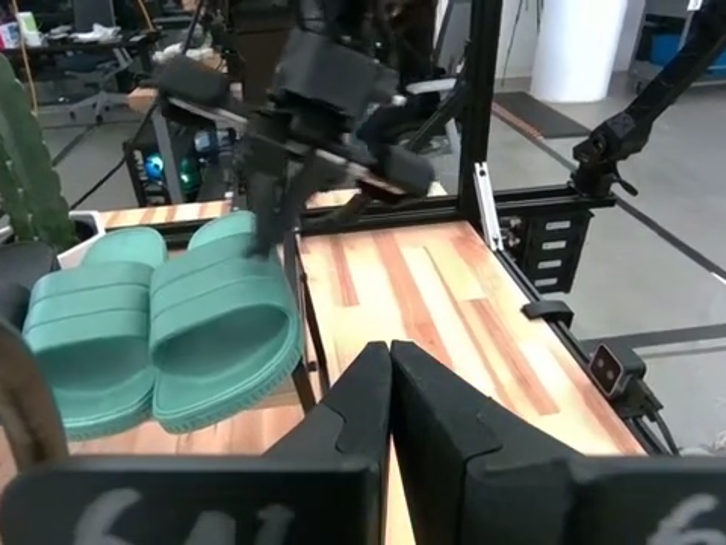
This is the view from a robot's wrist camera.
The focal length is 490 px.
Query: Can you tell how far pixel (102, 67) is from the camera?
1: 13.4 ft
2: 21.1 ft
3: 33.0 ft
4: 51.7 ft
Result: 1
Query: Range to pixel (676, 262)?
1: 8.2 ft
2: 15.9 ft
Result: 1
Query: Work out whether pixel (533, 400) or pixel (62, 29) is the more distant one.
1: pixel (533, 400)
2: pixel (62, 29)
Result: 2
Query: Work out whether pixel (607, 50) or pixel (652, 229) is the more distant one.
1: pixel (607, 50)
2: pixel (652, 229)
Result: 1
